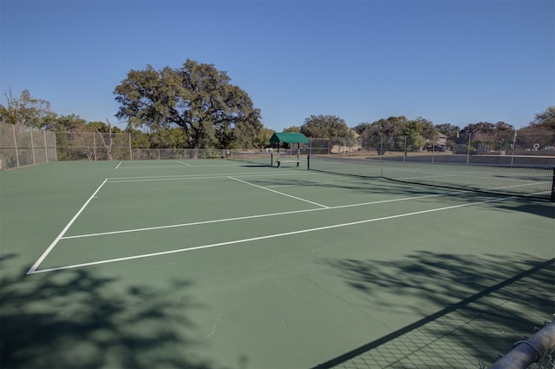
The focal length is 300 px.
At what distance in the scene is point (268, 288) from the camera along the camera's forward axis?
4.03 metres

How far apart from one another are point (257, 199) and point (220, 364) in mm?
8000

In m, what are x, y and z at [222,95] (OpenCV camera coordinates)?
(-7.86, -12.63, 42.94)

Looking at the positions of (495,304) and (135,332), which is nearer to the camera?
(135,332)

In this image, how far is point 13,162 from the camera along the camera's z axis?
20.8m

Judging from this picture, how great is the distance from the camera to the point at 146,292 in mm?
3873

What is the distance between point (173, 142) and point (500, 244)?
146 ft

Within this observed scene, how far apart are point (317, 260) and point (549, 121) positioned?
191ft

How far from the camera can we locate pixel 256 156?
43.4 m

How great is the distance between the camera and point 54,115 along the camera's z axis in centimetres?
4259

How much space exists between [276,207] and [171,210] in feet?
10.1

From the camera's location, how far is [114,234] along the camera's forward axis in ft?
20.7

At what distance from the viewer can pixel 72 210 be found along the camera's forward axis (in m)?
8.53

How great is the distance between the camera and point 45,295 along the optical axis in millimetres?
3773

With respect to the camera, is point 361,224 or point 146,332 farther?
point 361,224

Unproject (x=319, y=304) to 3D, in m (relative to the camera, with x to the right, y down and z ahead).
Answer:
(0.51, 1.45, 3.63)

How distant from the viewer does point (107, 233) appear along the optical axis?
21.1 feet

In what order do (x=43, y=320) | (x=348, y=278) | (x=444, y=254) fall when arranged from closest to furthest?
(x=43, y=320) < (x=348, y=278) < (x=444, y=254)

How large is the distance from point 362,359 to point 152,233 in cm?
505

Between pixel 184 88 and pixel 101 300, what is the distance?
42.4 m

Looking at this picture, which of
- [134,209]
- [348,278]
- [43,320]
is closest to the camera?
[43,320]

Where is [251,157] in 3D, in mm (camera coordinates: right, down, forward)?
(-3586, -3768, 42156)
